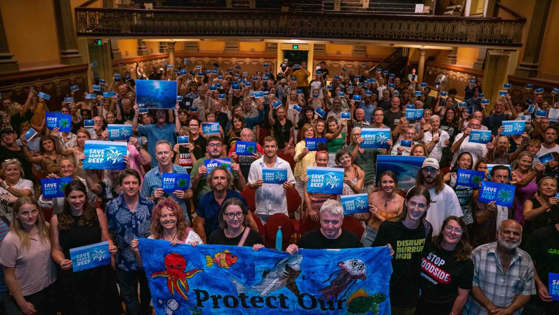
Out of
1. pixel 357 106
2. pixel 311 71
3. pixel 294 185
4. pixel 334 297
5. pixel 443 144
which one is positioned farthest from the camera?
pixel 311 71

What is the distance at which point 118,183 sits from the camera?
5148 mm

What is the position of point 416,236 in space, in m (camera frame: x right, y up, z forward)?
(1.24, -0.71, 3.48)

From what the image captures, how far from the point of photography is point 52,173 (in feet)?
16.7

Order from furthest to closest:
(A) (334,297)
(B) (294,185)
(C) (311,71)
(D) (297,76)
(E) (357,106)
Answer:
(C) (311,71)
(D) (297,76)
(E) (357,106)
(B) (294,185)
(A) (334,297)

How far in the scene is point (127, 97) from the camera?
9.17 m

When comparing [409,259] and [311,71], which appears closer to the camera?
[409,259]

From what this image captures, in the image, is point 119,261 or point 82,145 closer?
point 119,261

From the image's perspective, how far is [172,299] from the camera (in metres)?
3.52

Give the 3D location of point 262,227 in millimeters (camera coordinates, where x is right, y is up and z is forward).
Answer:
(-218, -884, 4855)

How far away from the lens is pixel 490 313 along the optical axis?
3.44 metres

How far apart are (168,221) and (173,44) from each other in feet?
61.2

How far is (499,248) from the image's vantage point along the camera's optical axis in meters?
3.41

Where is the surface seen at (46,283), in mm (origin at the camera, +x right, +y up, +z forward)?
(-2165, -1166, 3584)

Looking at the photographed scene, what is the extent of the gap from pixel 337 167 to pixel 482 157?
109 inches

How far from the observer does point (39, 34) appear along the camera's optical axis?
12680 mm

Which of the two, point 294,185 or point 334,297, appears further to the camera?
point 294,185

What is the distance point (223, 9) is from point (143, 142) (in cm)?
1101

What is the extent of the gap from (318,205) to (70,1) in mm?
13495

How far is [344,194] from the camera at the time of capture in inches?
195

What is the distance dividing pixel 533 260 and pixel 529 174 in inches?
57.8

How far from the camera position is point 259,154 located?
5.85 meters

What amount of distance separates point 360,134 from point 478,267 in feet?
9.48
